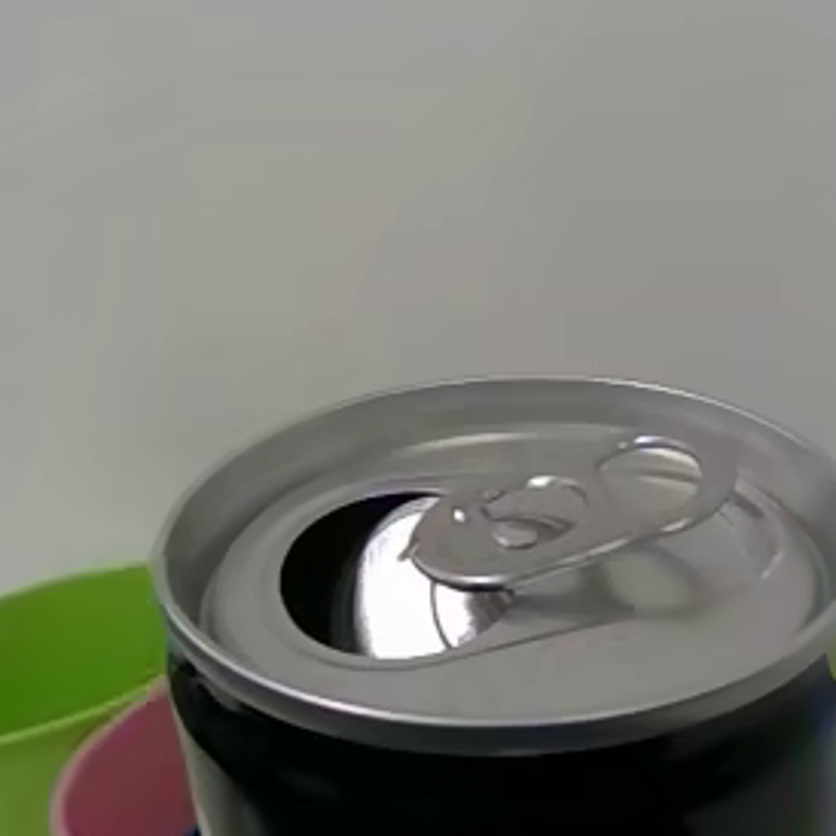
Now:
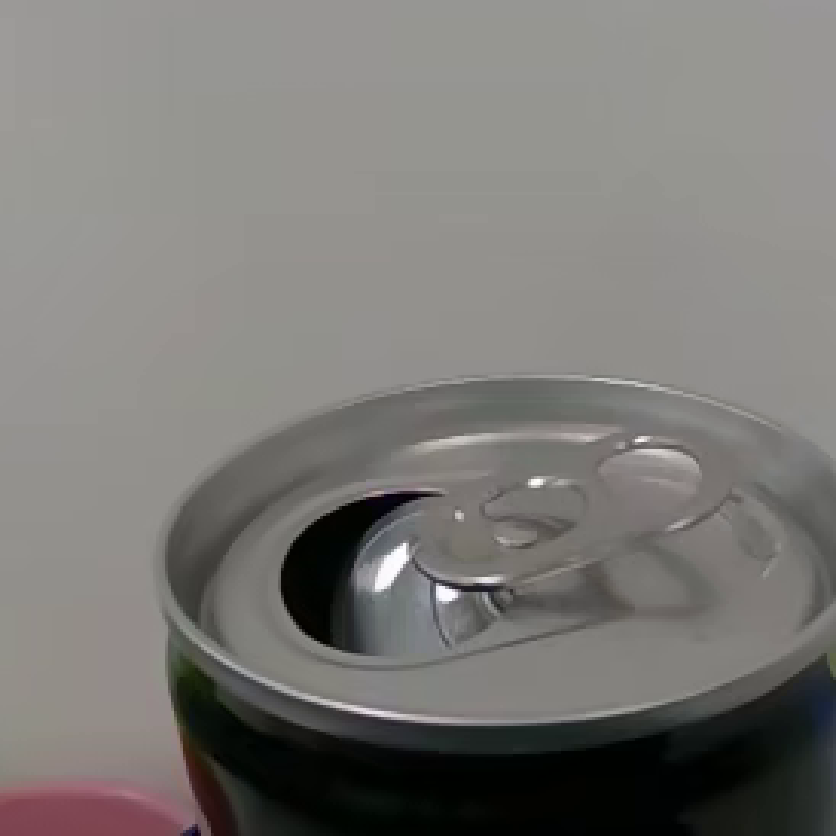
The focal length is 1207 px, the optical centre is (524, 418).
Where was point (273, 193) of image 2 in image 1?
[624, 241]
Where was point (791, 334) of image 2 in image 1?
out of view
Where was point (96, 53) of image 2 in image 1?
[523, 152]
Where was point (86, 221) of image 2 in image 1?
[500, 251]
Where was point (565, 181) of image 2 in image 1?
[804, 244]
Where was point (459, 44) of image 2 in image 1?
[748, 163]
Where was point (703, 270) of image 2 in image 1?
out of view
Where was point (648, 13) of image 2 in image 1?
out of view
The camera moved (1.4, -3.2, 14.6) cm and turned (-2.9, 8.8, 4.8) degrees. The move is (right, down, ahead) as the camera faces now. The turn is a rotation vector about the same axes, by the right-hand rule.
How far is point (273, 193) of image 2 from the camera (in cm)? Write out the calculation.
Match in image 1: (624, 241)
Lens distortion: small
Corrected for the turn = (624, 241) rotated by (2.9, -8.8, -4.8) degrees = (421, 178)
Shift in x = 421 - 273 = 148 px
Pixels from centre = 421 - 524 = -103 px
Depth = (focal length × move right - pixels from centre × move ahead) / shift = (1207 × 1.4 - (-103) × 14.6) / 148 = (1689.8 - (-1503.8)) / 148 = 3193.6 / 148 = 21.6 cm
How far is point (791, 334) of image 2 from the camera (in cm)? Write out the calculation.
Match in image 1: out of view, so can't triangulate
Depth ≈ 18.4 cm
